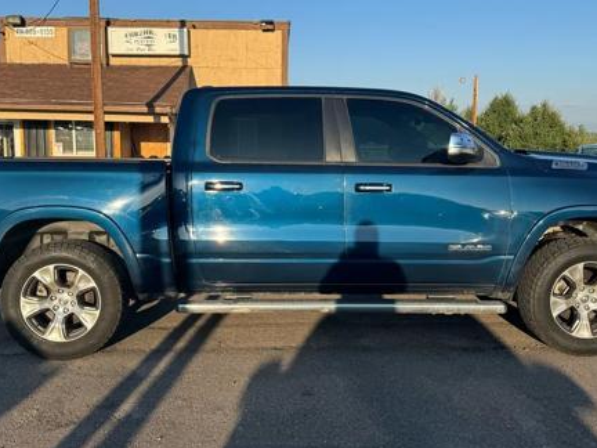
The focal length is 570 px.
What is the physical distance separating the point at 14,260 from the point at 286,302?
233 centimetres

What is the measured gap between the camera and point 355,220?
4293 mm

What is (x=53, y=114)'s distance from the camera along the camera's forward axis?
17328 millimetres

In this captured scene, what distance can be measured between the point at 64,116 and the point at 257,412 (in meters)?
16.3

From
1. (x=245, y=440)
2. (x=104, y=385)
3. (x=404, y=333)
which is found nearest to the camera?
(x=245, y=440)

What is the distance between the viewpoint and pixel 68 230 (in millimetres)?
4575

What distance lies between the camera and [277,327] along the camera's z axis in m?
5.10

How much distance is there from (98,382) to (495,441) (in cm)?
255

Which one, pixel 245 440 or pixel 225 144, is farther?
pixel 225 144

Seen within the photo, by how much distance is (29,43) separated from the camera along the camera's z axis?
72.1 feet

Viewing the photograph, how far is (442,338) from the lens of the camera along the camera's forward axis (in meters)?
4.90

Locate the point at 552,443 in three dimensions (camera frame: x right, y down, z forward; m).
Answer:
(1.37, 1.19, 3.17)

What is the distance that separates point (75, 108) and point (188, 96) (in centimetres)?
1430

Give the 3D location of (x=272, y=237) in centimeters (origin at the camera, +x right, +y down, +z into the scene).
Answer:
(-19, 10, 427)

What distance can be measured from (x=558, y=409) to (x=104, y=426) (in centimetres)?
272

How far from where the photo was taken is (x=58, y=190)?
418cm

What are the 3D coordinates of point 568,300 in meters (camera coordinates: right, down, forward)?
(2.08, 0.59, 4.49)

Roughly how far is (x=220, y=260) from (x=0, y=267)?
5.88ft

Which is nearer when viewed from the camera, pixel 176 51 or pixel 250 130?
pixel 250 130

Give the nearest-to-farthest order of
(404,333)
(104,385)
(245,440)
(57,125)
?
(245,440) < (104,385) < (404,333) < (57,125)

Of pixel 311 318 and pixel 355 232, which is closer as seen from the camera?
pixel 355 232

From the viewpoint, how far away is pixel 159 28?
2223 centimetres

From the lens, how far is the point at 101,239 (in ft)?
15.5
